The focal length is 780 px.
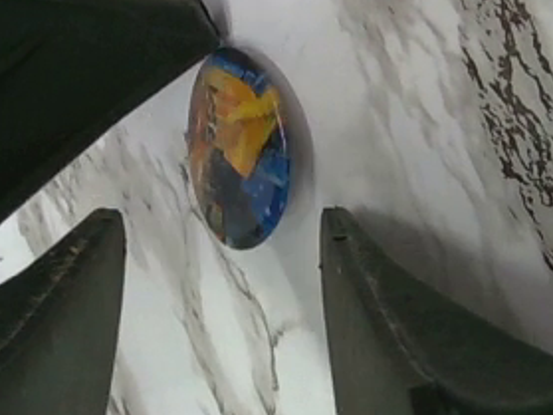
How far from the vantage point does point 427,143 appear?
130mm

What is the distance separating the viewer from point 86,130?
16.1cm

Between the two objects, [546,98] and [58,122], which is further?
[58,122]

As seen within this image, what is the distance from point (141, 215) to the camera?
0.228 meters

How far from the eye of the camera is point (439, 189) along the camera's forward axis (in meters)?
0.130

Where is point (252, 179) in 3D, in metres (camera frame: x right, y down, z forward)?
(-0.005, -0.006, 0.162)

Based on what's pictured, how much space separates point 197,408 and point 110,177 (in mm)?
73

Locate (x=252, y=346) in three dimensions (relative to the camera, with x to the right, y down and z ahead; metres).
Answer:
(-0.006, 0.033, 0.193)

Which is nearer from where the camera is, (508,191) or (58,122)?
(508,191)

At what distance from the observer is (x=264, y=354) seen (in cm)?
18.9

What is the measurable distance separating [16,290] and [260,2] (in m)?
0.083

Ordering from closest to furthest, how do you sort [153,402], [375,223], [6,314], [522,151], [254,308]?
[6,314] → [522,151] → [375,223] → [254,308] → [153,402]

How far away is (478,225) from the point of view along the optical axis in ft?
0.411

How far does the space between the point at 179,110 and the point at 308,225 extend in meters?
0.053

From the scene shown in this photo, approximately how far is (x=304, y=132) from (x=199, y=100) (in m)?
0.031

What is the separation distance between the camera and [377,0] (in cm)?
13.1

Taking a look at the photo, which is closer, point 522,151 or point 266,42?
point 522,151

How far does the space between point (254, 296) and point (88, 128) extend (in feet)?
0.185

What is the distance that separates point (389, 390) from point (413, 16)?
0.229 ft

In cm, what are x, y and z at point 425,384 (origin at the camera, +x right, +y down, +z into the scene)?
(1.3, 1.5, 6.9)

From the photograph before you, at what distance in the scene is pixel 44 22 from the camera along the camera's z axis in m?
0.150

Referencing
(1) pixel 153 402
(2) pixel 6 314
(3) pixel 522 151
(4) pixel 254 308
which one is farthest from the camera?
(1) pixel 153 402

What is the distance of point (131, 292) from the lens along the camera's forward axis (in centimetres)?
24.7
